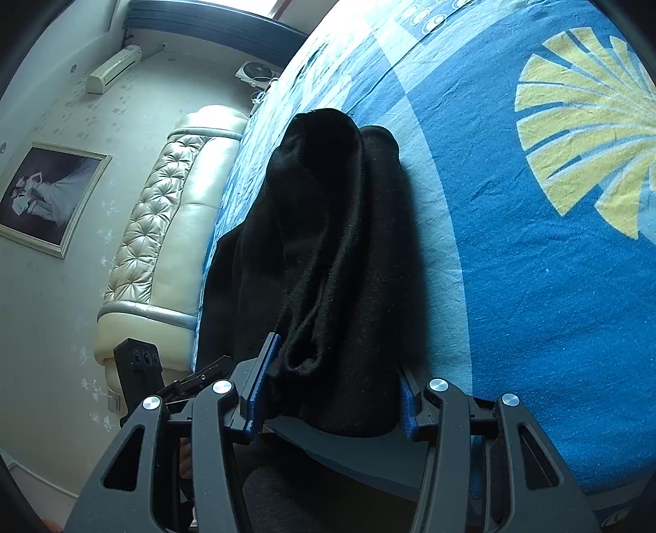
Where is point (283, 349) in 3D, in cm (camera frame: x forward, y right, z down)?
(10.7, -2.2, 3.3)

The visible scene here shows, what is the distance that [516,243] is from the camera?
76 millimetres

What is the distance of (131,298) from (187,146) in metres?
1.041

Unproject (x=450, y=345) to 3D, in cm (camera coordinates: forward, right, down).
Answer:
(9.3, 4.8, 2.9)

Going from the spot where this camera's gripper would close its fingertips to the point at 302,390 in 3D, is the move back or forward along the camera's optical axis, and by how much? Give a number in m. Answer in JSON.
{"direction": "back", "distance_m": 0.027}

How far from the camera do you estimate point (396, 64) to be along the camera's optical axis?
0.556ft

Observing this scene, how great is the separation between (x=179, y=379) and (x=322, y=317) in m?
1.203

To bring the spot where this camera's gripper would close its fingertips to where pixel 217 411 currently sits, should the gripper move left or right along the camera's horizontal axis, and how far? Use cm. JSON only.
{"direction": "left", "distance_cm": 3.6}

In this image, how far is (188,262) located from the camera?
43.12 inches

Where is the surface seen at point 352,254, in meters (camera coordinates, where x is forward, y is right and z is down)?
(0.108, 0.008, -0.009)

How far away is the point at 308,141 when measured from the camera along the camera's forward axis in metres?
0.123

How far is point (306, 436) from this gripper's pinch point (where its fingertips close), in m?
0.093

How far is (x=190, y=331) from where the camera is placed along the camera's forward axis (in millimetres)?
1002

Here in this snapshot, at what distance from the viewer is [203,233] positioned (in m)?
1.174

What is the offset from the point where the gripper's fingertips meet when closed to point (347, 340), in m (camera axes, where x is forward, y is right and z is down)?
(-0.030, 0.005, -0.010)

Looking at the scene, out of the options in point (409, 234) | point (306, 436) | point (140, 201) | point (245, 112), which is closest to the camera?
point (409, 234)

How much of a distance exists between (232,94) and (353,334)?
277.6 cm

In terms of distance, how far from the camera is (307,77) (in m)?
0.483

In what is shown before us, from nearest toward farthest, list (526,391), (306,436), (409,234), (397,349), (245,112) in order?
(526,391)
(397,349)
(409,234)
(306,436)
(245,112)

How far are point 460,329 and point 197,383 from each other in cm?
24.1

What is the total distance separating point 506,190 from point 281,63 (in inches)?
124.18

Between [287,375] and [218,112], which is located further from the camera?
[218,112]

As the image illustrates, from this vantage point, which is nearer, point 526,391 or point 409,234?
point 526,391

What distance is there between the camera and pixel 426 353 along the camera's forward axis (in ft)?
0.335

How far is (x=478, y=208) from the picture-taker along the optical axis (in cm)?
9.3

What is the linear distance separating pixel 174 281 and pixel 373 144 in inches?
47.40
